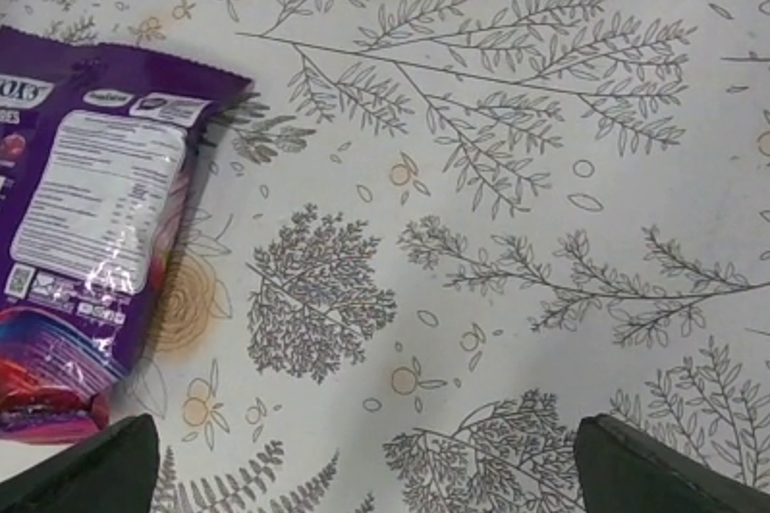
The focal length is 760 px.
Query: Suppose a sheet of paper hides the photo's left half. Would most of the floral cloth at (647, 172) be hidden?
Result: No.
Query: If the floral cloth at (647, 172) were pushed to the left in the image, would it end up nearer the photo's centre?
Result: Yes.
